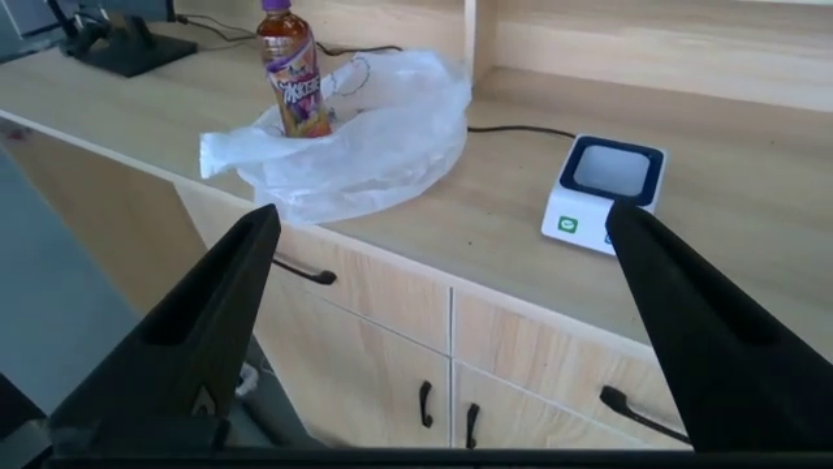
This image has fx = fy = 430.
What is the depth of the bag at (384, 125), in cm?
45.7
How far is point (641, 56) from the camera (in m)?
0.630
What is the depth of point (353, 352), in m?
0.639
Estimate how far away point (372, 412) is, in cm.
79.3
